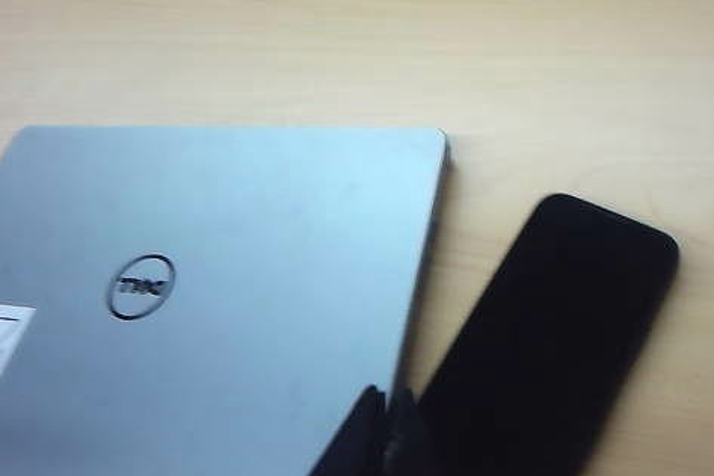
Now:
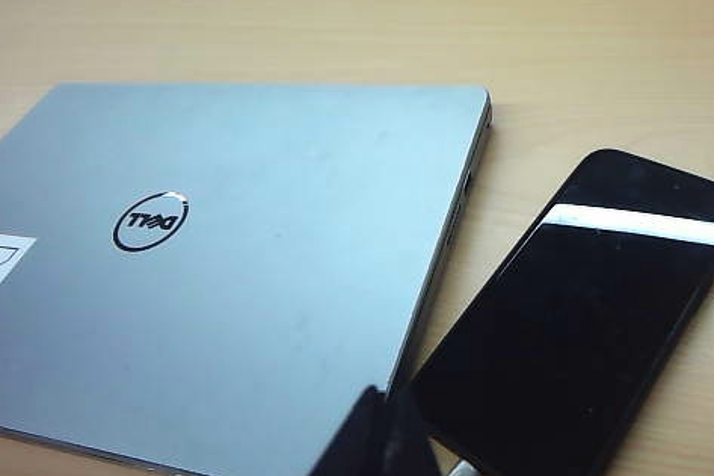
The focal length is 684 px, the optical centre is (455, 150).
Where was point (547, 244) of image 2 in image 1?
[507, 295]
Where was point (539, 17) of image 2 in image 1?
[488, 32]
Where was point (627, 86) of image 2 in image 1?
[573, 114]
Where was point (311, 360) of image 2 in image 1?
[309, 425]
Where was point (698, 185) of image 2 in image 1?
[638, 231]
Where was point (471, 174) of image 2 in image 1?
[435, 220]
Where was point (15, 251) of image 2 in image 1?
[17, 323]
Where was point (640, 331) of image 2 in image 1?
[590, 380]
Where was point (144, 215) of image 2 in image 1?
[133, 280]
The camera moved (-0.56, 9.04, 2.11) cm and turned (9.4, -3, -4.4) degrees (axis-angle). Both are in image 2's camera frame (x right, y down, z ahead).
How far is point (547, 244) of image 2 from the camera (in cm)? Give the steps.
In image 1: (507, 295)
Lens distortion: small
Without the rotation = (507, 295) rotated by (-9.4, 3, 4.4) degrees = (530, 424)
Disparity in y = 424 - 244 = 180 px
Pixels from centre = 424 - 150 = 274 px
Depth = (focal length · move down - pixels from centre · move ahead) / disparity = (684 · 9.04 - 274 · 2.11) / 180 = (6183.36 - 578.14) / 180 = 5605.22 / 180 = 31.1 cm
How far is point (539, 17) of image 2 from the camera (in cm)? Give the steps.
In image 1: (488, 32)
Lens distortion: small
Without the rotation = (488, 32) rotated by (-9.4, 3, 4.4) degrees = (528, 149)
Disparity in y = 149 - 17 = 132 px
Pixels from centre = 149 - 150 = -1 px
Depth = (focal length · move down - pixels from centre · move ahead) / disparity = (684 · 9.04 - (-1) · 2.11) / 132 = (6183.36 - (-2.11)) / 132 = 6185.47 / 132 = 46.9 cm
